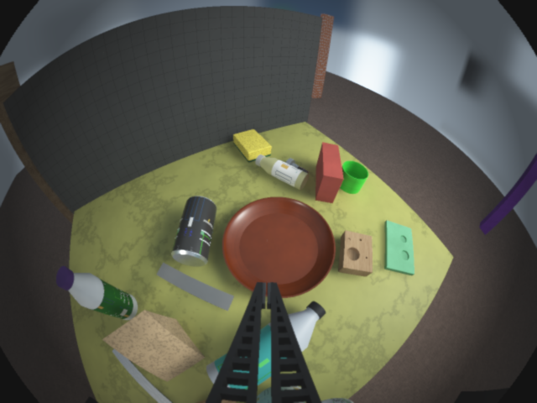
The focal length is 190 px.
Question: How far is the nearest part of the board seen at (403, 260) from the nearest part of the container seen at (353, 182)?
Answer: Approximately 10.5 cm.

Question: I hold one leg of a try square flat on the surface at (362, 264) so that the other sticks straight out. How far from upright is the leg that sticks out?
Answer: Approximately 0 deg.

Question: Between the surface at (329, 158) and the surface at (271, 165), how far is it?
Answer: Approximately 13.9 cm.

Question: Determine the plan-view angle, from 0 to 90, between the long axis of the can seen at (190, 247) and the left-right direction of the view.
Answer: Approximately 90 deg.

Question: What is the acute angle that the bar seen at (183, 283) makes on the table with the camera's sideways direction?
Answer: Approximately 18 deg.

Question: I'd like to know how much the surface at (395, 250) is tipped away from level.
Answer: Approximately 0 deg.

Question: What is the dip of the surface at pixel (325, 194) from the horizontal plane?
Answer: Approximately 90 deg.

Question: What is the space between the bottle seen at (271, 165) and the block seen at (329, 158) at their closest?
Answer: Approximately 2.3 cm.

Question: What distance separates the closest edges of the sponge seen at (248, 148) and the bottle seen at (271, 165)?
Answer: Approximately 1.8 cm.

